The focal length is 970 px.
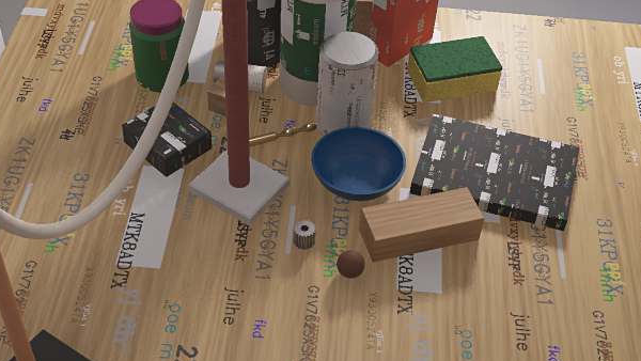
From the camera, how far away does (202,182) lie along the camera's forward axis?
109.2 cm

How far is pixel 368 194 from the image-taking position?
1062 mm

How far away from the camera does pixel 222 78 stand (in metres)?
1.187

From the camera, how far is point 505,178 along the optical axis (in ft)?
3.646

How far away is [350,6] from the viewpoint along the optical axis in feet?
3.680

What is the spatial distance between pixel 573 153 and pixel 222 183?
0.412 meters

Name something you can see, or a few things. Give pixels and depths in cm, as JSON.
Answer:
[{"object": "sponge", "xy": [454, 68], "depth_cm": 120.6}, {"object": "ball", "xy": [350, 264], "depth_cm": 100.5}, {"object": "book", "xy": [498, 170], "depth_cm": 112.0}]

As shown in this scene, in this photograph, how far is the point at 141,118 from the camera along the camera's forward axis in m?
1.137

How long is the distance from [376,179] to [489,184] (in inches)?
5.07

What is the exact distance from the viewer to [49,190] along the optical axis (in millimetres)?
1094

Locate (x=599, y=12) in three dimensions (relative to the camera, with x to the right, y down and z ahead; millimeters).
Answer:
(756, -455, 2637)

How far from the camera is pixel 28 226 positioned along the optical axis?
794mm

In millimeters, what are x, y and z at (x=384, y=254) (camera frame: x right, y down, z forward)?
(68, 79, 1037)
